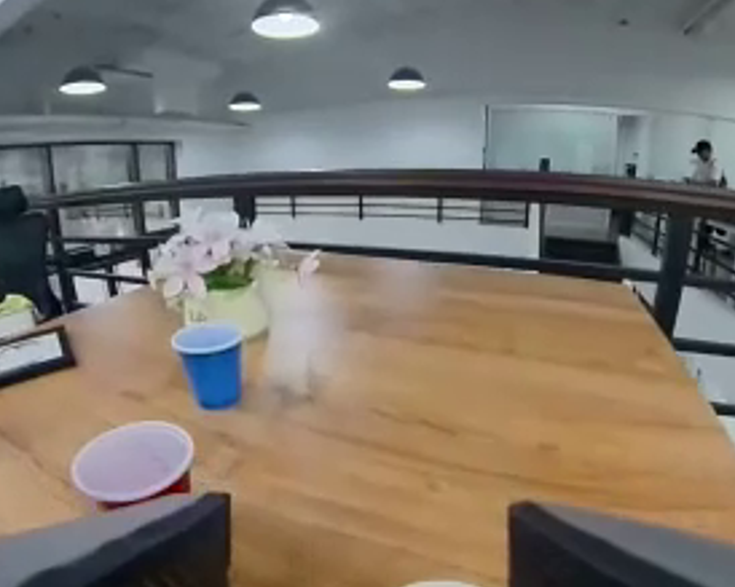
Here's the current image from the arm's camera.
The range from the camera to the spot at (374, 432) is 14 in.
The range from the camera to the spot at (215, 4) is 158 in.
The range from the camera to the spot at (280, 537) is 10 in.
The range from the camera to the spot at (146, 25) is 165 in.
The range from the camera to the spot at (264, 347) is 22 in.
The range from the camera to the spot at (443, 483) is 12 in.
